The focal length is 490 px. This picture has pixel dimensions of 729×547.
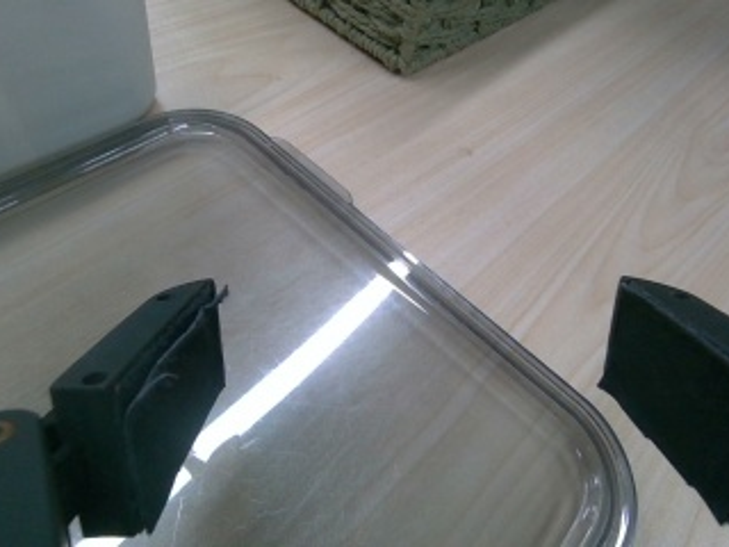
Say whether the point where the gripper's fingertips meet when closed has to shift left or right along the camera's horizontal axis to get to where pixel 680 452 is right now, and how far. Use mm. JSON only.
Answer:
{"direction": "right", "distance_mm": 38}

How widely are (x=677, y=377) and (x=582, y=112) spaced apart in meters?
0.200

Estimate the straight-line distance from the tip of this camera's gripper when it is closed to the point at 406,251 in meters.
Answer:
0.064

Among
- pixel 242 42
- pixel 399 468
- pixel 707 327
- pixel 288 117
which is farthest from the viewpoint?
pixel 242 42

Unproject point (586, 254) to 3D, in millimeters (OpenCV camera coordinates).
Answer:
(85, -7, 189)

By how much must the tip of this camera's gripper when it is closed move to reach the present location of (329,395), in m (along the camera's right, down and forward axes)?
(-0.021, 0.029, 0.029)

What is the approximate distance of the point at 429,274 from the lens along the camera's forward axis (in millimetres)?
171

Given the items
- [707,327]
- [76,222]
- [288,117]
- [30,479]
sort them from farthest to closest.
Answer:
[288,117], [76,222], [707,327], [30,479]

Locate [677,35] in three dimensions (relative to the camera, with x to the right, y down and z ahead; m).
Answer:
(0.197, -0.150, 0.307)

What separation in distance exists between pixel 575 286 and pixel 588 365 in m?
0.032

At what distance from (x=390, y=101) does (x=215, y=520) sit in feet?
0.590

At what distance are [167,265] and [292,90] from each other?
0.104 meters

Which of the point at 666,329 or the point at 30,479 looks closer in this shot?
the point at 30,479

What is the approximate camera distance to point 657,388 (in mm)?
81

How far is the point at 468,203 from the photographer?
194 mm

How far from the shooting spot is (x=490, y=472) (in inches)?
5.34

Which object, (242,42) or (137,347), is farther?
(242,42)

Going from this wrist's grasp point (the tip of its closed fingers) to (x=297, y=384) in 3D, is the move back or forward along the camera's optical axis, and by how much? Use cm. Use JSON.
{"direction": "forward", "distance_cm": 2.9}

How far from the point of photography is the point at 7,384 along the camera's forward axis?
12.9 cm

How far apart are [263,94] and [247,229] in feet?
0.248

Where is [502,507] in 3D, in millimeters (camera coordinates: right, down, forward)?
(37, 62, 131)

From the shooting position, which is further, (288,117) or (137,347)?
(288,117)

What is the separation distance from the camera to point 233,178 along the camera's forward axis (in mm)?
182

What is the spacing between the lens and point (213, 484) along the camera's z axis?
0.123 metres

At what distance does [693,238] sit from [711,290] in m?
0.026

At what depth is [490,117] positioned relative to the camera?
9.00 inches

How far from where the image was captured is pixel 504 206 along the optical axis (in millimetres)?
196
